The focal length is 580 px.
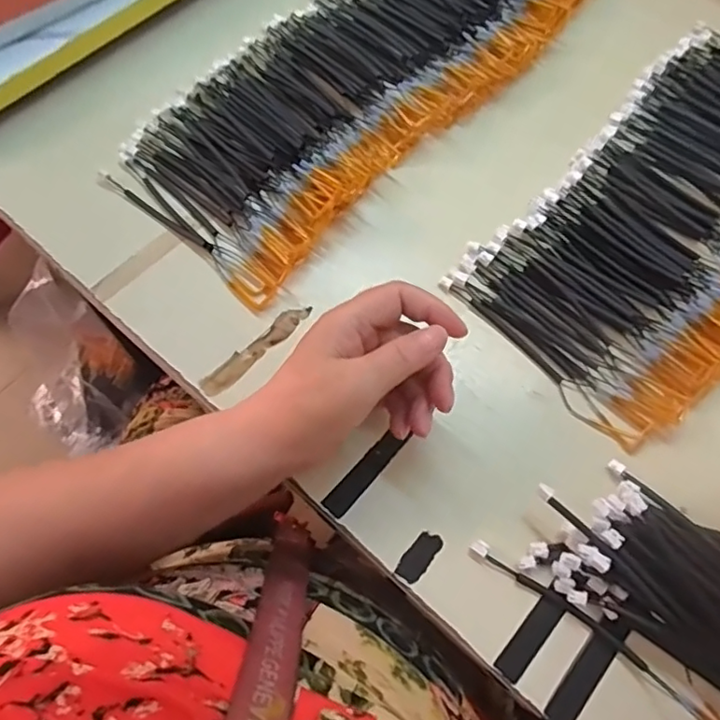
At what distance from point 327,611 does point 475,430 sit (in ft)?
0.458

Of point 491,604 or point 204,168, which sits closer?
point 491,604

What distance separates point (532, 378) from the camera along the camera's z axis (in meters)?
0.382

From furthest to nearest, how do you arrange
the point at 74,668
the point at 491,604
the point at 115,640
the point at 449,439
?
1. the point at 449,439
2. the point at 491,604
3. the point at 115,640
4. the point at 74,668

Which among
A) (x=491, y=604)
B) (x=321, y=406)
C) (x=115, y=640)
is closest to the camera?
(x=115, y=640)

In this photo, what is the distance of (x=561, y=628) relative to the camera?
323 mm

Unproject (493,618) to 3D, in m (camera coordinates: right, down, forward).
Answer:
(0.074, 0.143, 0.322)

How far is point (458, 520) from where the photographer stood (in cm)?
34.4

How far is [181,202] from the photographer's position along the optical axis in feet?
1.385

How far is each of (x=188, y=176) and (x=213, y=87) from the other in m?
0.087

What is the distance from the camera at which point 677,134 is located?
1.510ft

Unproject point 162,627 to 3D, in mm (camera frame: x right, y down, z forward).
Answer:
(-80, 108, 238)

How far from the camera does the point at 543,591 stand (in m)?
0.328

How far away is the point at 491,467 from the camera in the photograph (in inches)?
14.12

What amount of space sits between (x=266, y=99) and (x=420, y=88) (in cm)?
12.0

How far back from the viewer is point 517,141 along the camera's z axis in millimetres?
504

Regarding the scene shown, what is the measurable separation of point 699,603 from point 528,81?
0.409 metres

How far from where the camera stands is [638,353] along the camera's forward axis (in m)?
0.382

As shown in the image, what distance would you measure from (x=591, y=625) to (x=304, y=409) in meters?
0.200

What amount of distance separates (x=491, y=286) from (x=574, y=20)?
302 mm

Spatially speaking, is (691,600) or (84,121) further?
(84,121)

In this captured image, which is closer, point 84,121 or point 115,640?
point 115,640

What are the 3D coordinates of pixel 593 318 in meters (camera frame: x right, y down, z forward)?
(0.159, -0.028, 0.394)
